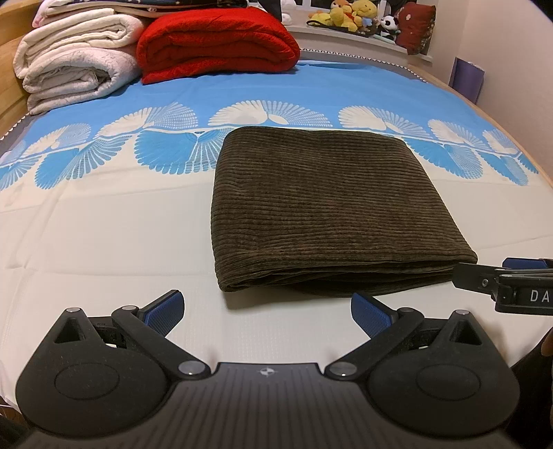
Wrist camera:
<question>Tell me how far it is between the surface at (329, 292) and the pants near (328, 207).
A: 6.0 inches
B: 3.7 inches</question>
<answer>B</answer>
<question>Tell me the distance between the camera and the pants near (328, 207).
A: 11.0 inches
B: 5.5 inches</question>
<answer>A</answer>
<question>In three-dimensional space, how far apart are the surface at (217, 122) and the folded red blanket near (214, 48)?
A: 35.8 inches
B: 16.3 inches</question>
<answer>B</answer>
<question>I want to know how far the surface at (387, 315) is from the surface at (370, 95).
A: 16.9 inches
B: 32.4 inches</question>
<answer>B</answer>
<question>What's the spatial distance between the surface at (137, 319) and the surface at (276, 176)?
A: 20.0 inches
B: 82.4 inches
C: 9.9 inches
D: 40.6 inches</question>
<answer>C</answer>
